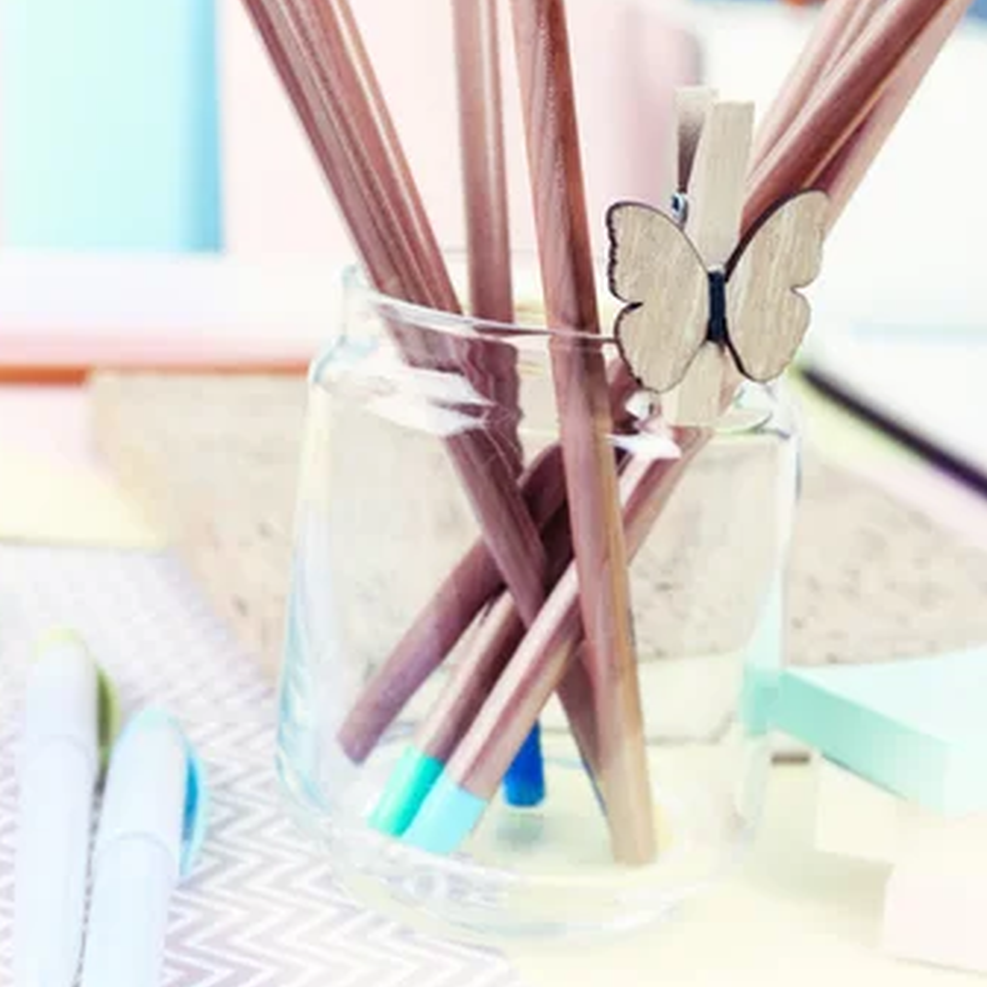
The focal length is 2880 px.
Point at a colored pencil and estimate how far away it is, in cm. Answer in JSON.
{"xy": [574, 304], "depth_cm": 41.2}
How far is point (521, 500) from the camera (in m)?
0.419
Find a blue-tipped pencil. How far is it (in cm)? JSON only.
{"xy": [477, 95], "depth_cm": 43.5}
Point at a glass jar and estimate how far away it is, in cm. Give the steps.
Position in the image: (462, 638)
Edge pixels: (474, 321), (562, 932)
Size in the image = √((562 − 474)² + (932 − 321)²) = 617 px
Physical size ≈ 9.4 cm
Depth = focal length × physical size / size in the image = 2880 × 9.4 / 617 = 43.9 cm
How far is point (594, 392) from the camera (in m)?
0.409
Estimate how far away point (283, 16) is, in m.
0.404
